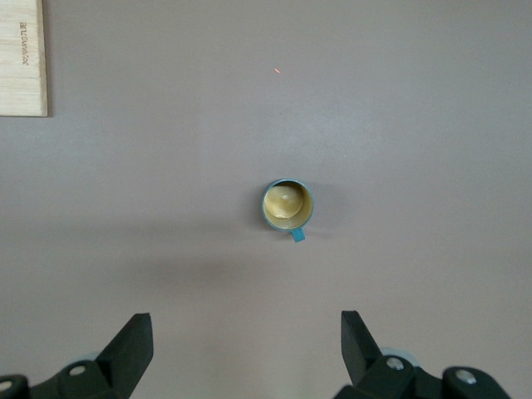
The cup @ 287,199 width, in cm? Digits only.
9.3
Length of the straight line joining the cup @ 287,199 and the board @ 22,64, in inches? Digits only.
20.2
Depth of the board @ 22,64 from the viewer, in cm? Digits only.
54.9
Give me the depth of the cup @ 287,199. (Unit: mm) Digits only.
590
